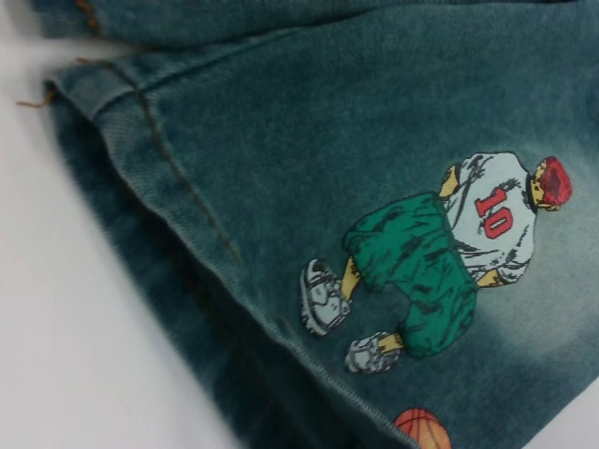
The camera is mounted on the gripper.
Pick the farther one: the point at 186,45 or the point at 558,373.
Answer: the point at 558,373
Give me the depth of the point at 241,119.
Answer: approximately 0.183 m
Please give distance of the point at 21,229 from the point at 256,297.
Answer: approximately 0.068 m
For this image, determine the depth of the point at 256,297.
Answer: approximately 0.176 m
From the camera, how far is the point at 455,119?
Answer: approximately 0.248 m
